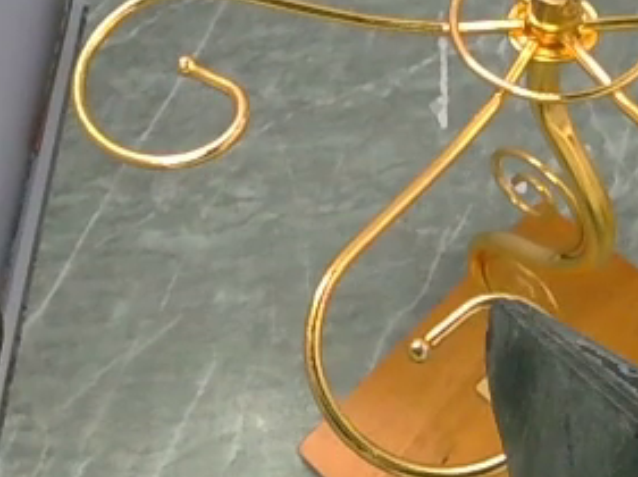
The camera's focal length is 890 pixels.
(1) For the spot at x=139, y=425 and the spot at x=532, y=7, how much farther from the camera is the first, in centimetres? Tell me briefly.
Solution: Looks like 29.3 centimetres.
(2) Between the spot at x=139, y=425 and the spot at x=532, y=7, how far is it, in centimetres? Tell me briefly.
Solution: Estimated: 37.9 centimetres.
(3) ok so the spot at x=405, y=362 and the spot at x=389, y=157, which one is further away from the camera in this shot
Answer in a sentence.
Solution: The spot at x=389, y=157 is farther.
(4) the depth at the spot at x=60, y=378, in centimetres? Tell me briefly.
Solution: Roughly 55.3 centimetres.
(5) Which is more close to camera, the spot at x=389, y=235 or the spot at x=412, y=434? Answer in a sentence.
Solution: The spot at x=412, y=434 is in front.
(6) How far from the spot at x=389, y=157 is the spot at x=389, y=235, in centimetres? Answer in a sentence.
Solution: I'd say 5.9 centimetres.
